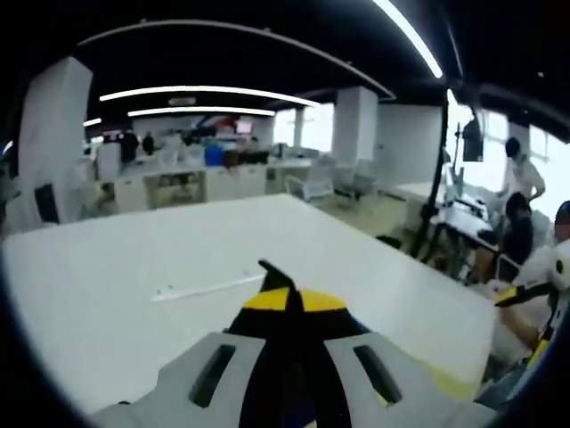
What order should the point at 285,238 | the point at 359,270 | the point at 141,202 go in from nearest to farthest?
the point at 359,270 < the point at 285,238 < the point at 141,202

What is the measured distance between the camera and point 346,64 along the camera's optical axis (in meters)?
2.502

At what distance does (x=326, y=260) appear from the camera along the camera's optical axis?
0.527 m

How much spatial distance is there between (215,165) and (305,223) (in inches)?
72.58

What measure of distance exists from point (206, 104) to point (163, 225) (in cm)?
597.2

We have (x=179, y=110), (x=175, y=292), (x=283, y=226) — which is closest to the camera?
(x=175, y=292)

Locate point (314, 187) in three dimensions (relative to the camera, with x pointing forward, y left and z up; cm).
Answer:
(224.9, -26.6, 25.3)

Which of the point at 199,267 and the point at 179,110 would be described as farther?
the point at 179,110

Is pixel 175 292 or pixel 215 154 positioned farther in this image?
pixel 215 154

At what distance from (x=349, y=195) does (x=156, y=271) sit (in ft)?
11.712

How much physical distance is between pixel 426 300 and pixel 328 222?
0.510m

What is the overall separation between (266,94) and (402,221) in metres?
4.525

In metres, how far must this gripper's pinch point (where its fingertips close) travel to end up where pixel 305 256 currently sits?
0.427

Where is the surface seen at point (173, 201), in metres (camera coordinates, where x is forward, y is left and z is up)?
(2.943, 2.166, 0.140)

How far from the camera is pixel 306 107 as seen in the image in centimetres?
545.6

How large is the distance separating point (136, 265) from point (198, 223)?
1.061ft

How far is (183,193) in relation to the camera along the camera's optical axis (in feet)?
10.908

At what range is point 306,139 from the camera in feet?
19.320

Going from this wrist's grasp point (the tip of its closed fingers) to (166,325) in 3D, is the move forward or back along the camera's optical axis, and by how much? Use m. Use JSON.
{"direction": "forward", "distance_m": 0.123}

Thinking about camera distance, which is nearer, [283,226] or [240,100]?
[283,226]

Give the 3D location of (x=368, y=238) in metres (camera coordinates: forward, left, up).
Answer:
(0.670, -0.286, -0.112)

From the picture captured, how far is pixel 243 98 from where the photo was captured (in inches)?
209.73

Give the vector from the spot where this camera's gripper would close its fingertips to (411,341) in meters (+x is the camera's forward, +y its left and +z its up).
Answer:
(0.122, -0.234, -0.208)

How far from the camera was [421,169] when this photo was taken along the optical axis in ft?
11.650

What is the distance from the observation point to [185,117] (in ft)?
16.437

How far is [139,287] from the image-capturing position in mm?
310

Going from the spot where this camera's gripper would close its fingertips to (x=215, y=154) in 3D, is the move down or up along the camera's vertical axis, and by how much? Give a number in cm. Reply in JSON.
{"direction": "up", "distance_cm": 72.0}
